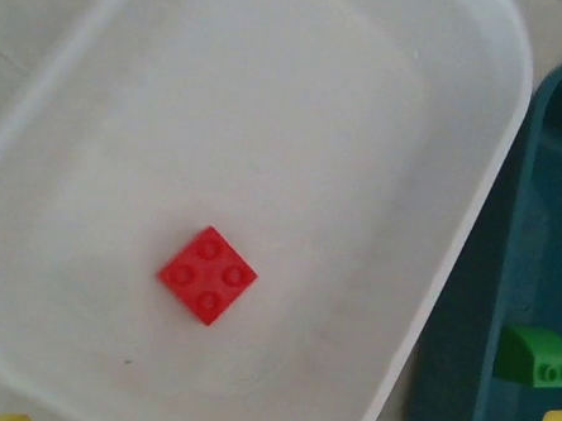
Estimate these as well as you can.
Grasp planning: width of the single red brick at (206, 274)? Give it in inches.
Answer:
1.3 in
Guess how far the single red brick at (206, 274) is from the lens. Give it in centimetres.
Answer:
21.9 cm
